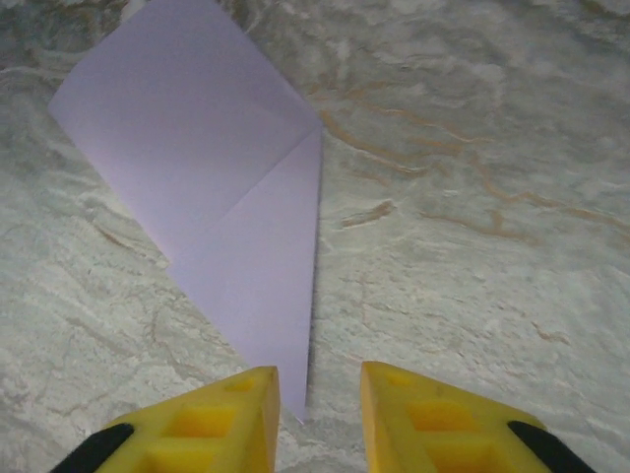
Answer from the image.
> The lilac paper plane near <180, 113> - up or down from the tool axis in the wrist image?
up
> Relative to my gripper, is the lilac paper plane near <180, 113> on the left or the right?
left
> how far do I still have to push forward to be even with the lilac paper plane near <180, 113>
12.6 cm
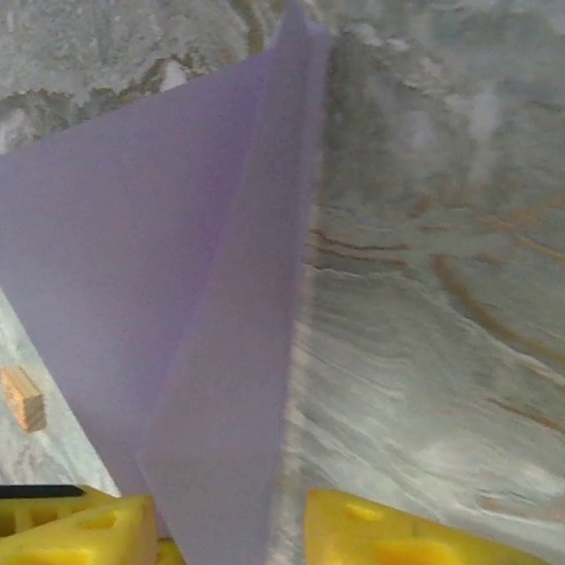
> Relative to my gripper, is the small tan block near <24, 398> on the left or the right?
left
> how far do I still have to push forward to be even with the small tan block near <24, 398>
24.4 cm
